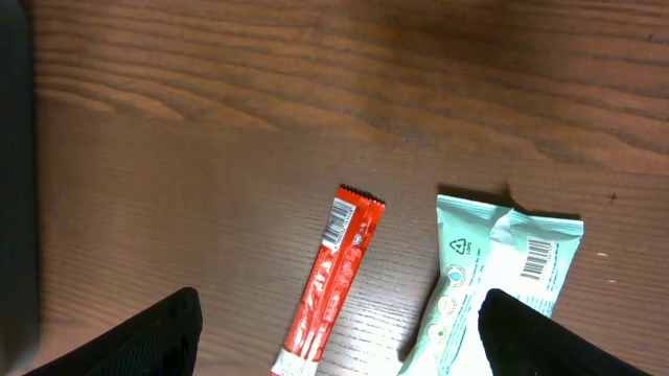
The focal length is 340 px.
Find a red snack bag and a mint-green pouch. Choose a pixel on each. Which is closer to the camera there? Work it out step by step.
Red snack bag: at (356, 212), depth ≈ 22.5 cm
Mint-green pouch: at (507, 250), depth ≈ 19.3 cm
Depths: 19.3 < 22.5
Closer to the camera: mint-green pouch
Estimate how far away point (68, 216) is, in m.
0.280
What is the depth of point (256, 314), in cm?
25.5
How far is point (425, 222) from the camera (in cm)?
22.4
